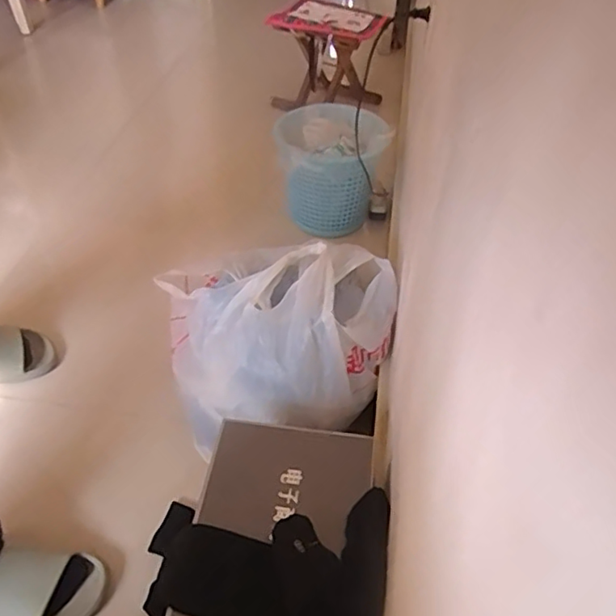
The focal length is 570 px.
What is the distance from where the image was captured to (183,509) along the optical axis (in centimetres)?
86.6

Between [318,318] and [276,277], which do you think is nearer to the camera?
[318,318]

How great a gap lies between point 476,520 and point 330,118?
102.1cm

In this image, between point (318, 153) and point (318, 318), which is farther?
point (318, 153)

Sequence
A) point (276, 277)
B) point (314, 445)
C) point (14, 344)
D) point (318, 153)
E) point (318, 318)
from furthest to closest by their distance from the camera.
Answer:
point (318, 153) > point (14, 344) > point (276, 277) > point (318, 318) > point (314, 445)

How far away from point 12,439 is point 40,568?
0.339 m

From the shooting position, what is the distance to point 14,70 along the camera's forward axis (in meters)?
2.181

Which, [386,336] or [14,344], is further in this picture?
[14,344]

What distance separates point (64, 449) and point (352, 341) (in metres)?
0.598

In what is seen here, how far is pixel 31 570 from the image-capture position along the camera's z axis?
0.759 meters

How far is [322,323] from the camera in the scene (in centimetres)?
80.0

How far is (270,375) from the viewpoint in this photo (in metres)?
0.802

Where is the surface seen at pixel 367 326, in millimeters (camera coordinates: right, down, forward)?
(90, 27, 856)

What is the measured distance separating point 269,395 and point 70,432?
19.35 inches

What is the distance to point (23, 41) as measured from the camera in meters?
2.186

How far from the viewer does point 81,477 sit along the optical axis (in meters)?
1.041

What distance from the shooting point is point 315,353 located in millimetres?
813

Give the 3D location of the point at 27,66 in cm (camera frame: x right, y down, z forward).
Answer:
(-106.2, -91.5, 222.9)

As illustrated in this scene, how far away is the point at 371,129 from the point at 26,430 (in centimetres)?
92.7

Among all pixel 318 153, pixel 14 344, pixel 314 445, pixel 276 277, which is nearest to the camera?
pixel 314 445

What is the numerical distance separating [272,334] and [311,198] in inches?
20.69

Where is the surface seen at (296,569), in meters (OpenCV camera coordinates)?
(-0.012, 0.270, 0.580)

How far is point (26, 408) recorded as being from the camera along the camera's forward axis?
3.494 ft
